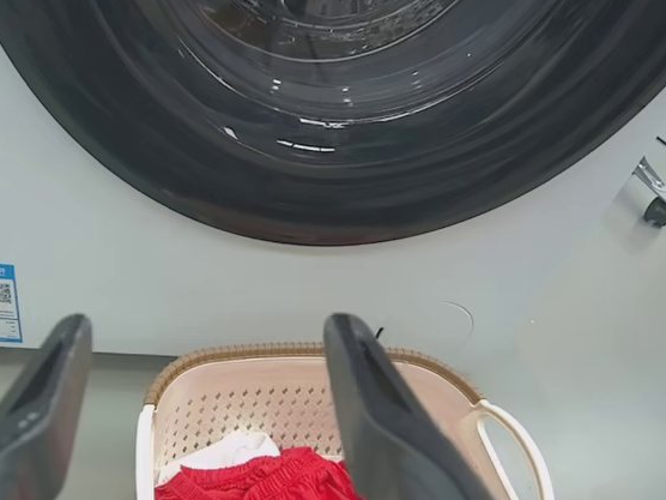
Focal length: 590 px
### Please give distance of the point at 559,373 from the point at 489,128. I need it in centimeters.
Close to 47.5 centimeters.

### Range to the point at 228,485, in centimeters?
Somewhere near 48.6 centimeters.

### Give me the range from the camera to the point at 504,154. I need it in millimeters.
Somewhere near 491 millimeters.

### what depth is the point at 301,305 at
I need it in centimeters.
58.2 centimeters.

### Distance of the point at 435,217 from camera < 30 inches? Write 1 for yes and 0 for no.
1

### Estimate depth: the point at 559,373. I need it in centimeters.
It's about 83.9 centimeters away.

